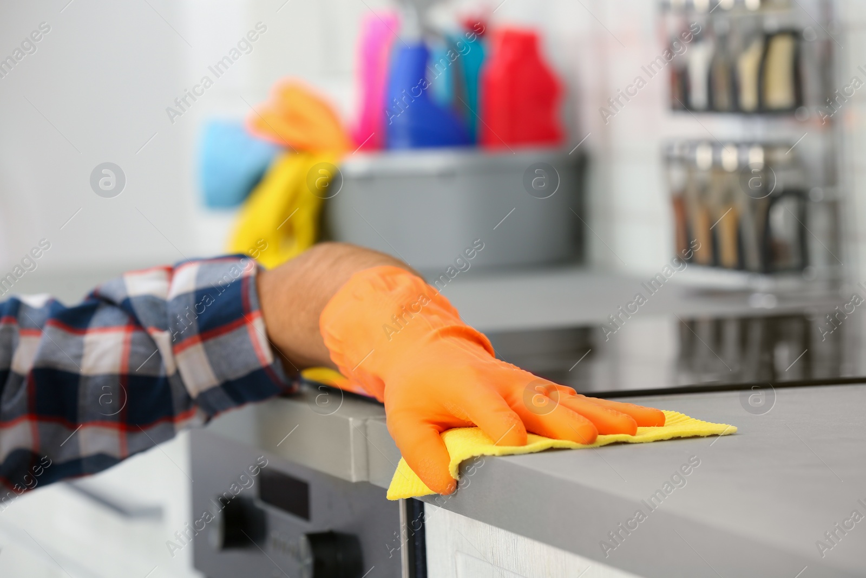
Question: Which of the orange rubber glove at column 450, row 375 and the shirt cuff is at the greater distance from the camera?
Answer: shirt cuff

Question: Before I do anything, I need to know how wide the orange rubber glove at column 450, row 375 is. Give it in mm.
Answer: 96

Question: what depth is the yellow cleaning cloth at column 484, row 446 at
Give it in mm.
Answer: 949

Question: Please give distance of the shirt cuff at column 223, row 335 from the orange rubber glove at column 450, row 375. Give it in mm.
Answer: 308

